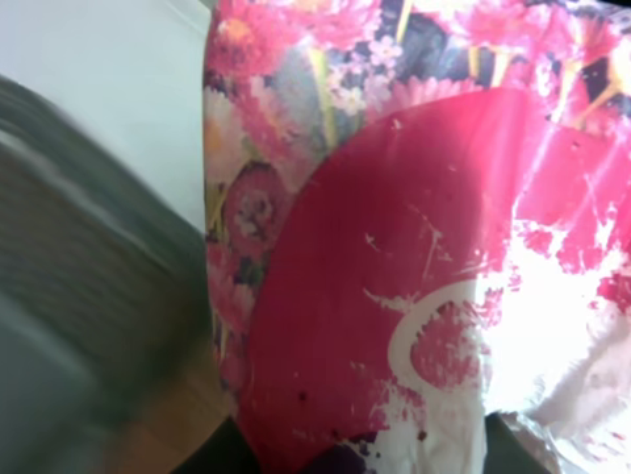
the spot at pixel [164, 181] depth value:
22.9 in
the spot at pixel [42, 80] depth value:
22.0 in
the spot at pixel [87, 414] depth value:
20.3 in
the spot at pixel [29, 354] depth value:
20.2 in
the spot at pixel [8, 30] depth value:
21.4 in
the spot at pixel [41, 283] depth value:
21.0 in
